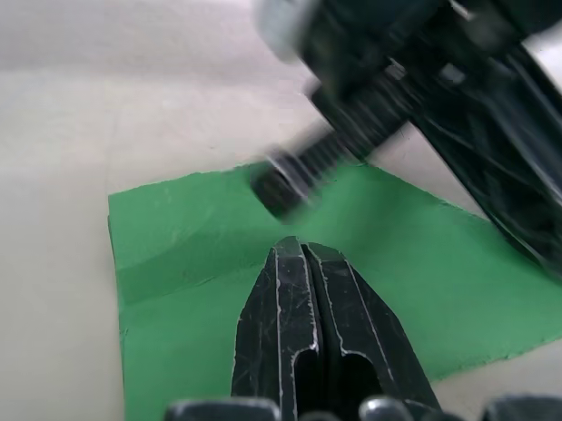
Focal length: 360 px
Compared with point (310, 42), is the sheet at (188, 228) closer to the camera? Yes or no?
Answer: no
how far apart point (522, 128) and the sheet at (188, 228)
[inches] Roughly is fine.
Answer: It comes to 4 in.
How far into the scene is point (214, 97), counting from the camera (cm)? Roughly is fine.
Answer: It's roughly 16 cm from the lens.
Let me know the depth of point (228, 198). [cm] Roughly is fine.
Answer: It's roughly 12 cm from the lens.
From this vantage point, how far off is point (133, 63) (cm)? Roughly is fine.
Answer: Close to 18 cm.
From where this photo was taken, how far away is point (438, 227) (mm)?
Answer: About 116 mm from the camera.
